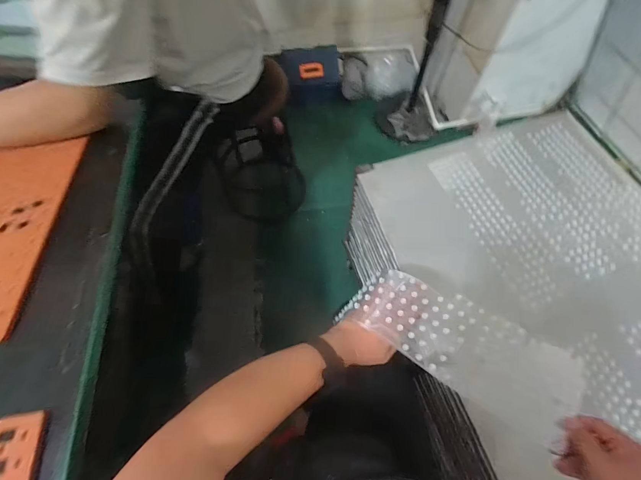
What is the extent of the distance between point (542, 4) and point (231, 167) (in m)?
1.25

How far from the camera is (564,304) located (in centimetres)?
60.6

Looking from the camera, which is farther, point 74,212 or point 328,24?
point 328,24

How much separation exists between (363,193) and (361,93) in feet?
3.53

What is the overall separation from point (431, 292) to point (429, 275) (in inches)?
8.79

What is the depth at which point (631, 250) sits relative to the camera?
2.133ft

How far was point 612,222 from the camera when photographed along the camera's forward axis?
684 mm

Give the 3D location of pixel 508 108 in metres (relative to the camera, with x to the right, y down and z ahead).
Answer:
(0.846, -0.592, 1.347)

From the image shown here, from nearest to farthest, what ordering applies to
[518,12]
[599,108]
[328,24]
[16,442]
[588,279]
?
1. [16,442]
2. [588,279]
3. [599,108]
4. [518,12]
5. [328,24]

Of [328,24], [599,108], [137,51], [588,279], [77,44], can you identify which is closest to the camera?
[77,44]

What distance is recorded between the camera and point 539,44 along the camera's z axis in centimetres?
112.9

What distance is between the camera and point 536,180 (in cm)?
74.3

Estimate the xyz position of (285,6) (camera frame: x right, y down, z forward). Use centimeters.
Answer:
(-16.0, -106.4, 136.7)

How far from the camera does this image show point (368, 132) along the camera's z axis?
5.127 ft

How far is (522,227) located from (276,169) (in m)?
0.89

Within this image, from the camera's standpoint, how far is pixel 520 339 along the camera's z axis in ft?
1.39

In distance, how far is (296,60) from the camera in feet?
5.00

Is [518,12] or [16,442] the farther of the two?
[518,12]

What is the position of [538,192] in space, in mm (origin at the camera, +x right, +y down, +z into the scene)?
(530, -116, 729)

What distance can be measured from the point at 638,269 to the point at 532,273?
21.7cm

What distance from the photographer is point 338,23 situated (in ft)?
4.83

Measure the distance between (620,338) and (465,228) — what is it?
13.56 inches

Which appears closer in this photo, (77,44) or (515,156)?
(77,44)
